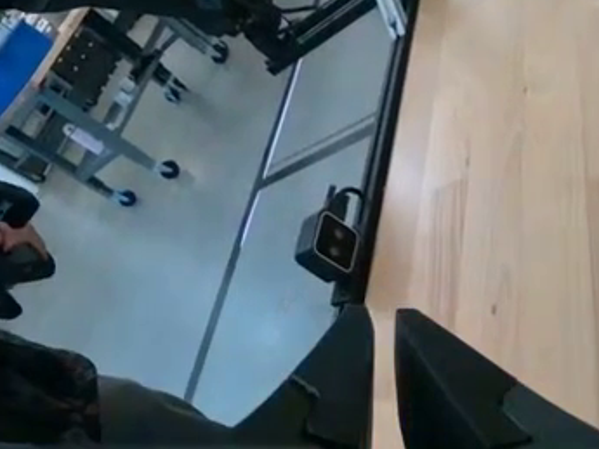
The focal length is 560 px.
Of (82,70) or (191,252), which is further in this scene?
(82,70)

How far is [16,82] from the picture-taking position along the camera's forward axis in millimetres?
3424

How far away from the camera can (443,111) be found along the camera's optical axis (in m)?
0.526

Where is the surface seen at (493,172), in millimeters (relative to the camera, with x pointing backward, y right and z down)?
(-433, 152, -41)

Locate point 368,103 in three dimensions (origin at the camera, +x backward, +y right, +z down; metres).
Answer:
(-2.388, 0.297, -0.514)

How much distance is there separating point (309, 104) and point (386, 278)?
97.29 inches

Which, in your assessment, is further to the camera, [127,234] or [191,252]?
[127,234]

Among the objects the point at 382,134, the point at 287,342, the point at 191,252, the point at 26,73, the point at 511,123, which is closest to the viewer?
the point at 511,123

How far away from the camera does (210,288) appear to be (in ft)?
8.469

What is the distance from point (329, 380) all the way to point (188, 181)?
356.3 cm

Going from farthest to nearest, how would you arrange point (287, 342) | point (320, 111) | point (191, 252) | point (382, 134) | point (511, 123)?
point (191, 252) > point (320, 111) > point (287, 342) > point (382, 134) > point (511, 123)

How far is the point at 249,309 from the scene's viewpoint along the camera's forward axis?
225.7 centimetres

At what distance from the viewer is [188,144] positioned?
3.927 metres

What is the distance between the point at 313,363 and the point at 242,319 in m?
2.214

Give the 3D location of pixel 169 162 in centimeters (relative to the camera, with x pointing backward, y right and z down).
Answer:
(-383.6, -86.0, -41.5)

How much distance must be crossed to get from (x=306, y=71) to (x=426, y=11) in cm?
249.6

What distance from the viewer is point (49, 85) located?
3.506 metres

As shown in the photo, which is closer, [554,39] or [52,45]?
[554,39]

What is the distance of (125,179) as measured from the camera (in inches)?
168.13

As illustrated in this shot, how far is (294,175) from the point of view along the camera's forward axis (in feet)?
8.413

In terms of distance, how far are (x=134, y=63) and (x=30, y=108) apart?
0.789 meters

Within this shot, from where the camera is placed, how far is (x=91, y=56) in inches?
145.20

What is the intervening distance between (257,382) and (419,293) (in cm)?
163.8
